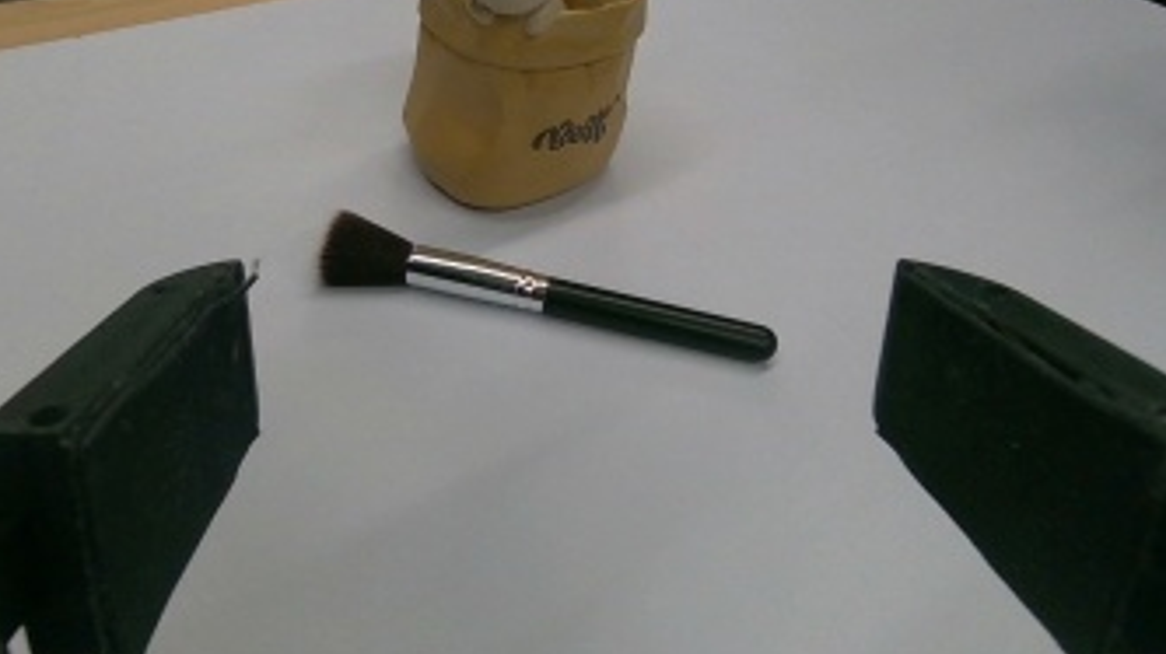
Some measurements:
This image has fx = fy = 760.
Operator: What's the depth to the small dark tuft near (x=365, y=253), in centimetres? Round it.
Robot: Around 25 centimetres
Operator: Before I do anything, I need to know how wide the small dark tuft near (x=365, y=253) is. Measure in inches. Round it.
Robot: Around 1 inch
